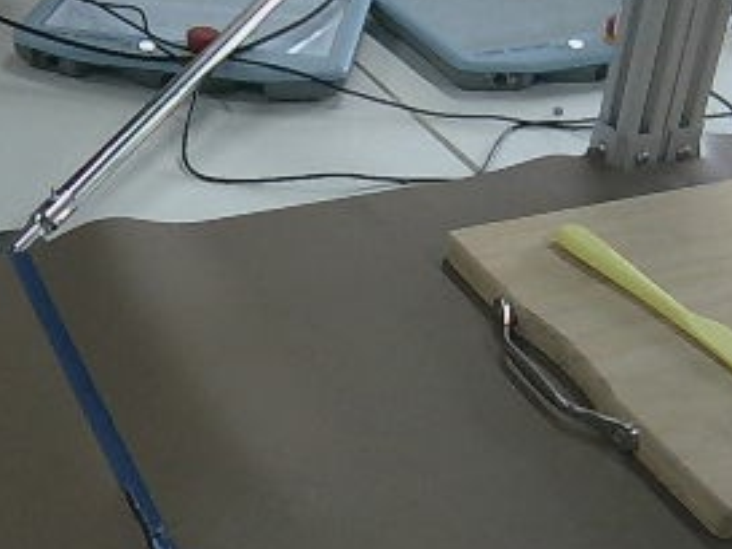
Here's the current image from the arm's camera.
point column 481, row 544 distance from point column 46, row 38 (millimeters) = 733
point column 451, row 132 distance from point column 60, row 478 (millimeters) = 616
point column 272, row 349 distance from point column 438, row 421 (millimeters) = 91
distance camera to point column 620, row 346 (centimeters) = 59.0
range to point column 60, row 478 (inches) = 20.0
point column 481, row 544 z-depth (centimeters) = 49.4
